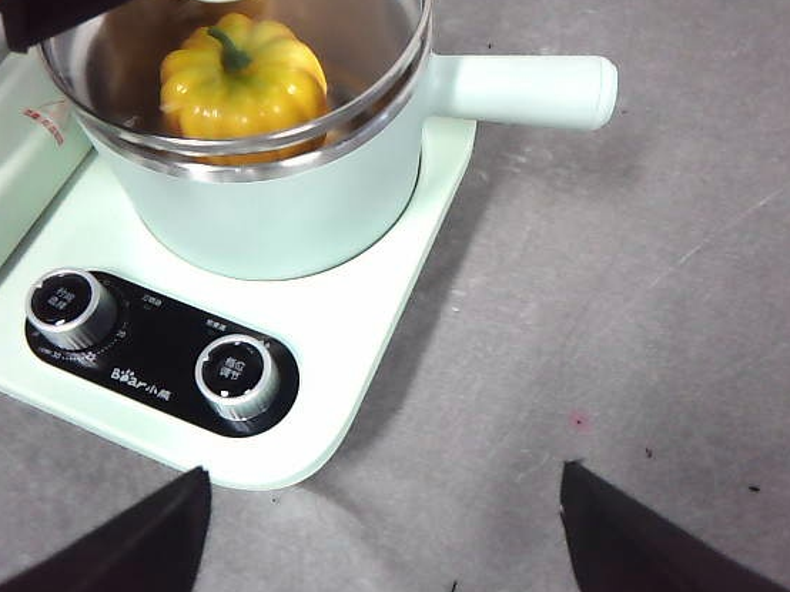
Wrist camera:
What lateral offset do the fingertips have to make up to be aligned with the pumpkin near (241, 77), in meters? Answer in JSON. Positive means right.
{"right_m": -0.067}
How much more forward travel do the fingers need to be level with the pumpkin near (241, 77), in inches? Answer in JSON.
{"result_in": 8.7}
